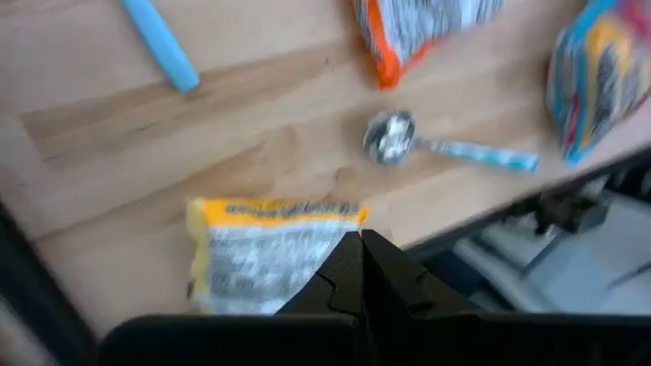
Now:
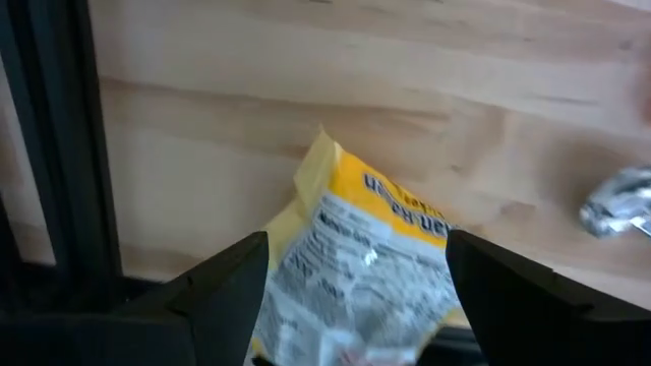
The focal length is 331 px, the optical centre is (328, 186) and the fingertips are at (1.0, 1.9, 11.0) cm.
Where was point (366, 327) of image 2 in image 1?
[281, 290]
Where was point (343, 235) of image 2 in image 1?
[231, 247]
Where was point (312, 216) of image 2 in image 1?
[208, 246]
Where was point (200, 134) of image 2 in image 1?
[118, 237]
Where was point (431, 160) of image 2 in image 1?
[269, 173]
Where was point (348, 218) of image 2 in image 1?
[228, 236]
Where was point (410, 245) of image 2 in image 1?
[279, 230]
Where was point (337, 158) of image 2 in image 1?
[202, 208]
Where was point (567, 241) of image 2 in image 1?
[384, 175]
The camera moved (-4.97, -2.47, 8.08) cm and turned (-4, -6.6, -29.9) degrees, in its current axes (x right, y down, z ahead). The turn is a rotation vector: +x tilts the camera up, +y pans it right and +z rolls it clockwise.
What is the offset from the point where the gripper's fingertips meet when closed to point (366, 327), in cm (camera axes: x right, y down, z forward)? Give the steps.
Same point in image 1: (281, 290)
Lens distortion: small
With the camera's turn undone = (281, 290) rotated by (4, 6.6, 29.9) degrees = (280, 238)
Shift in y = 238 − 327 = -89 px
Pixels from centre = 238 − 186 = 52 px
Depth = (focal length × move down − pixels from centre × move ahead) / shift = (331 × (-2.47) − 52 × 8.08) / (-89) = (-817.57 − 420.16) / (-89) = -1237.73 / (-89) = 13.9 cm
Right of the camera = (x − centre x) × depth / focal length = (366 − 328) × 13.9 / 331 = 1.6 cm
Down from the camera = (y − centre y) × depth / focal length = (327 − 186) × 13.9 / 331 = 5.9 cm
Offset = (right, down, depth) − fingertips = (1.6, 5.9, 13.9) − (1.0, 1.9, 11.0) = (0.6, 4.0, 2.9) cm
Between the fingers? no
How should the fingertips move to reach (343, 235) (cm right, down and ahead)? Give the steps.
Same point in image 1: (231, 247)
Lens distortion: small
With the camera's turn undone = (231, 247) rotated by (4, 6.6, 29.9) degrees = (259, 178)
Shift in x = 259 − 343 = -84 px
Pixels from centre = 259 − 328 = -69 px
Depth = (focal length × move right − pixels from centre × move ahead) / shift = (331 × (-4.97) − (-69) × 8.08) / (-84) = (-1645.07 − (-557.52)) / (-84) = -1087.55 / (-84) = 12.9 cm
Right of the camera = (x − centre x) × depth / focal length = (343 − 328) × 12.9 / 331 = 0.6 cm
Down from the camera = (y − centre y) × depth / focal length = (235 − 186) × 12.9 / 331 = 1.9 cm
Offset = (right, down, depth) − fingertips = (0.6, 1.9, 12.9) − (1.0, 1.9, 11.0) = (-0.4, 0.0, 1.9) cm
Between the fingers? no
